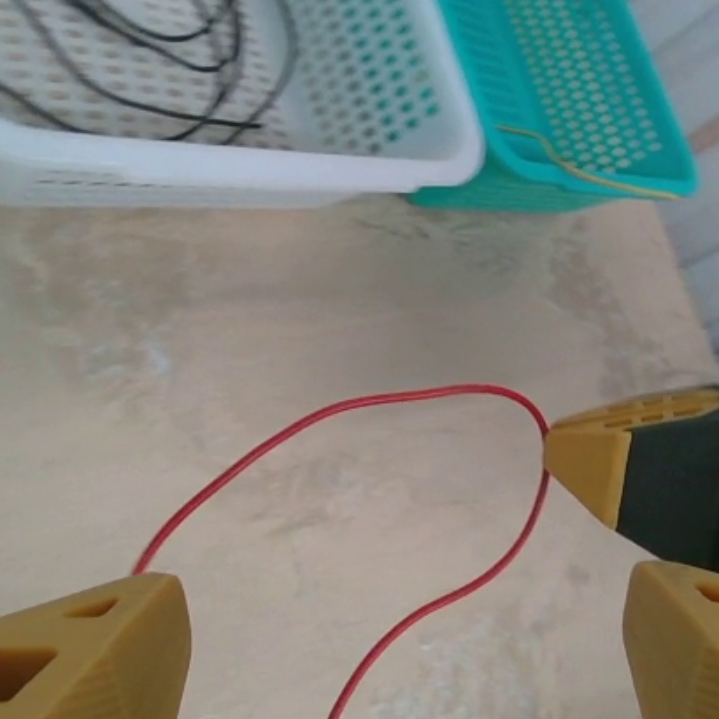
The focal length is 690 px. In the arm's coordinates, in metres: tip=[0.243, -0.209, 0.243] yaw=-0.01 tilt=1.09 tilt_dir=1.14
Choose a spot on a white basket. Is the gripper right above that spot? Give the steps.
White basket: pixel (372, 114)
Going straight down, the gripper lands at: (21, 656)
Offset right in the image ≈ 0.105 m
Offset up in the image ≈ 0.291 m
Image right, in the arm's axes = (cos(yaw), sin(yaw)) = (cos(-0.01), sin(-0.01)) = (1.000, -0.010)
Image up, in the arm's axes = (-sin(yaw), cos(yaw)) = (0.010, 1.000)
Move = offset right × image right + offset up × image up = 0.105 × (1.000, -0.010) + 0.291 × (0.010, 1.000) = (0.108, 0.290) m
Goal = tip + move = (0.243, -0.209) + (0.108, 0.290) = (0.351, 0.081) m
Length of the move = √(0.108² + 0.290²) = 0.309 m
Lined up (within 0.02 m)? 0.309 ≥ 0.02, so no
